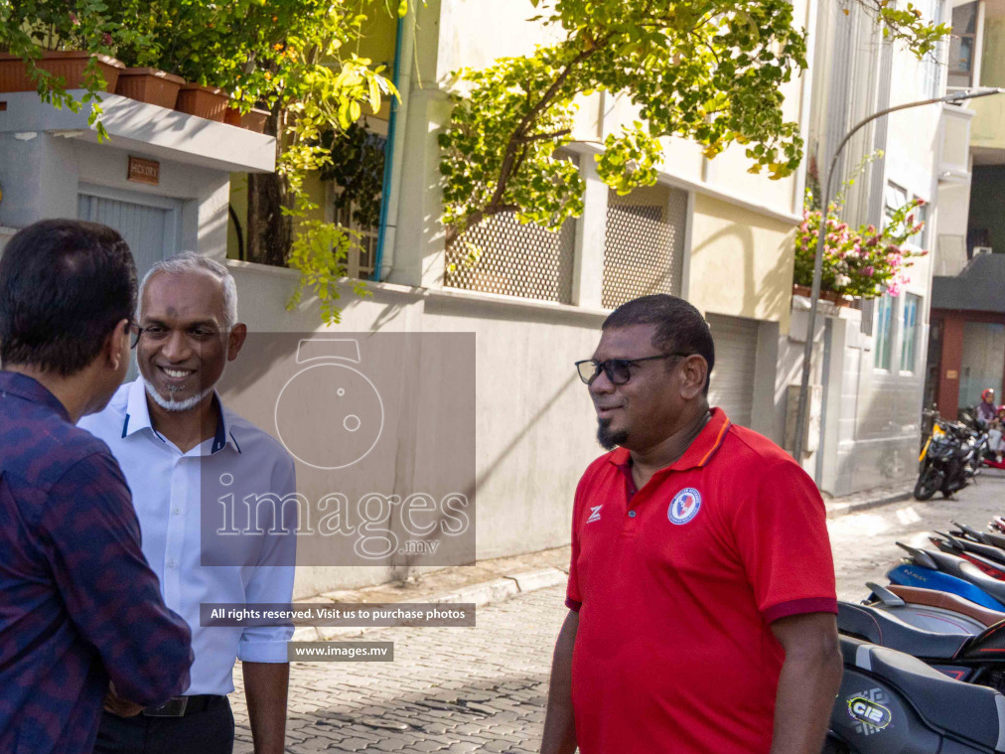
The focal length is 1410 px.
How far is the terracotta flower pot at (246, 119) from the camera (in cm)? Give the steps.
Endpoints: (224, 112), (267, 122)
Actual size ≈ 29.6 cm
Apparent size = √((267 - 224)² + (122 - 112)²) = 44 px
Depth = focal length · actual size / apparent size = 1410 · 29.6 / 44 = 948.5 cm
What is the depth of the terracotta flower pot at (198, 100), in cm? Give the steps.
Endpoints: (177, 93), (227, 106)
Actual size ≈ 32.4 cm
Apparent size = √((227 - 177)² + (106 - 93)²) = 52 px
Depth = focal length · actual size / apparent size = 1410 · 32.4 / 52 = 878.5 cm
